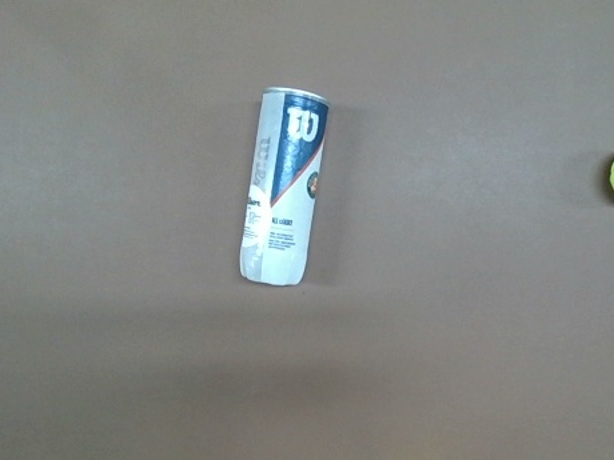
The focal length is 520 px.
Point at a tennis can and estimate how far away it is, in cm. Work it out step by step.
Pixel: (283, 188)
Opposite edges: (269, 285), (297, 89)
Span in pixels = √((297 − 269)² + (285 − 89)²) = 198 px
True span ≈ 21.1 cm
Distance from the camera = focal length × true span / span in pixels = 520 × 21.1 / 198 = 55.4 cm
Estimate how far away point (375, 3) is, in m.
0.583
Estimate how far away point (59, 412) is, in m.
0.671
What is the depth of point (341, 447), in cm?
66.2
